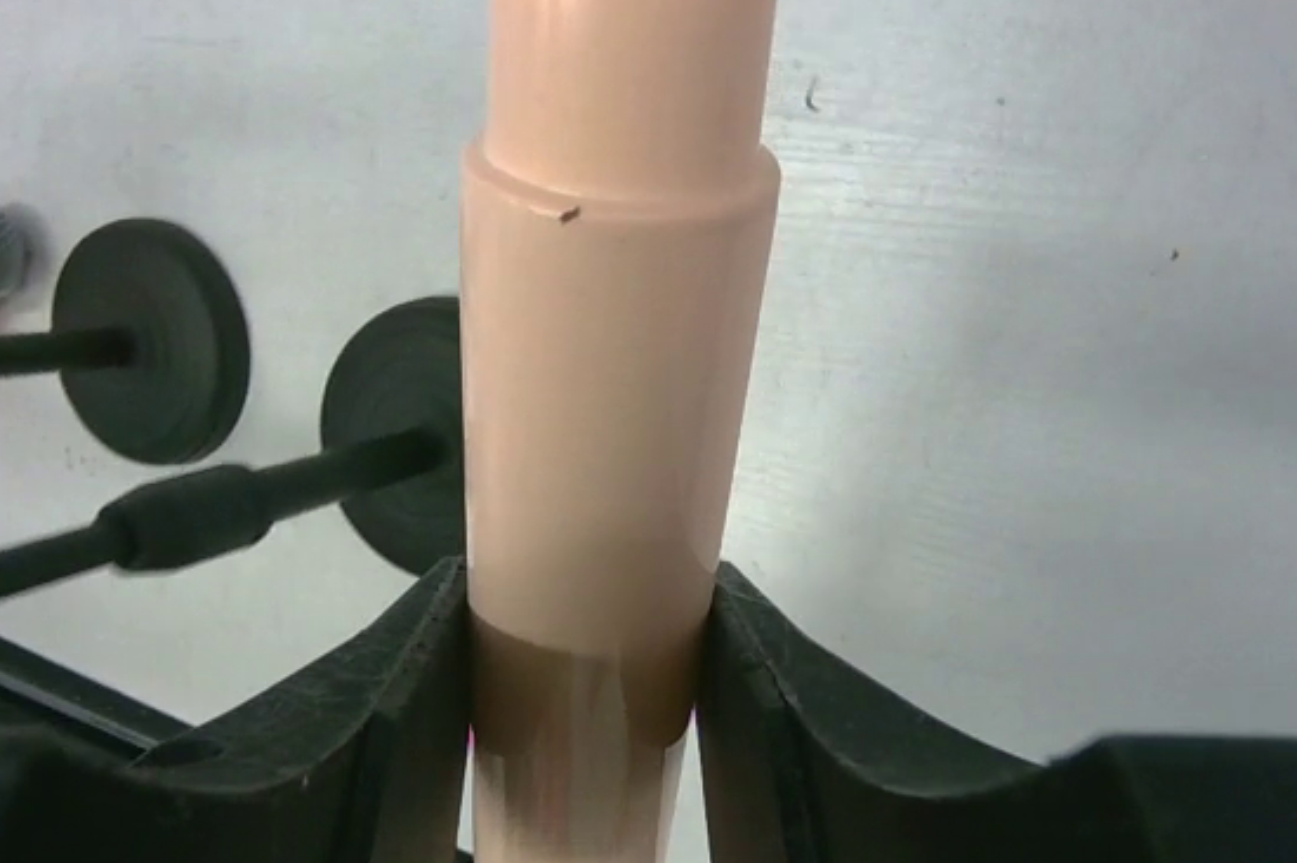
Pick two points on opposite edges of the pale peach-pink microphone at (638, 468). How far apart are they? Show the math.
Real size ≈ 2.9 cm
Endpoints: (469, 465), (733, 470)
Apparent size = sqrt((733 - 469)^2 + (470 - 465)^2) = 264 px
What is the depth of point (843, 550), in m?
0.305
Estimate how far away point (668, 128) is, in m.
0.077
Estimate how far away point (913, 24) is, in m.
0.268
